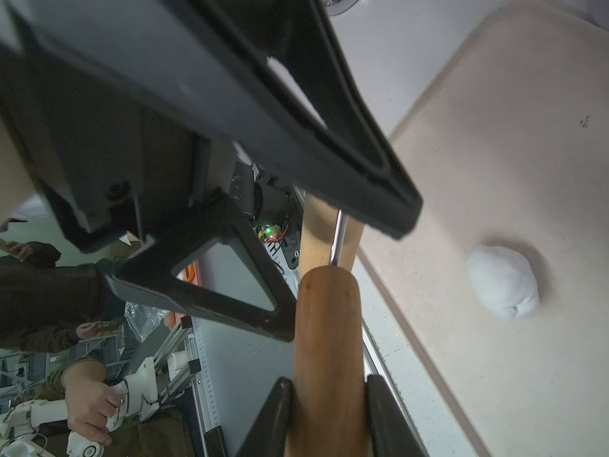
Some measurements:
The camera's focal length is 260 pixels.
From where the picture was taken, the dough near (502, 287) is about 20.8 cm away.
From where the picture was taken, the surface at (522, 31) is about 22.9 cm away.
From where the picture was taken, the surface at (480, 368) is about 23.0 cm away.
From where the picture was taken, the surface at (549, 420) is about 19.8 cm away.
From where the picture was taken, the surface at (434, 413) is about 25.2 cm away.
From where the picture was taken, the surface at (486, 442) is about 22.2 cm away.
